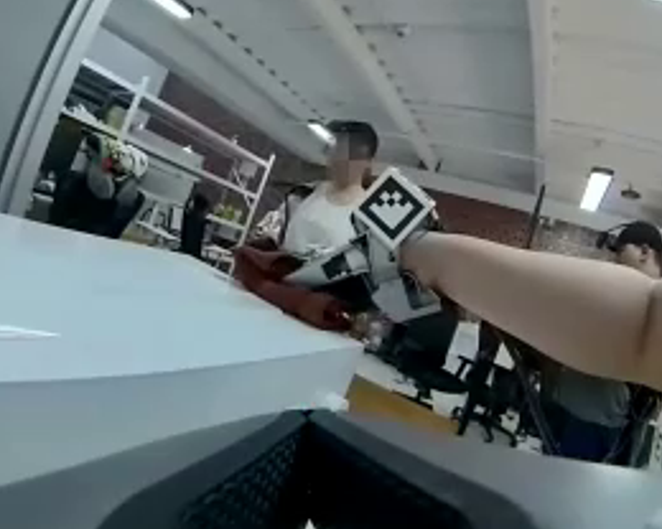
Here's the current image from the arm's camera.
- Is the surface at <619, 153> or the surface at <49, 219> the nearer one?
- the surface at <49, 219>
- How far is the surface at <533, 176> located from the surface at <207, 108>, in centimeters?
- roughly 396 centimeters
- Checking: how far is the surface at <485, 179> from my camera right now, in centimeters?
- roughly 462 centimeters
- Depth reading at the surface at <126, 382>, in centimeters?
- roughly 16 centimeters
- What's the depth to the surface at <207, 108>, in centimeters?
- roughly 415 centimeters
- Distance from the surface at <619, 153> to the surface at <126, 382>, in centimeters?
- roughly 434 centimeters
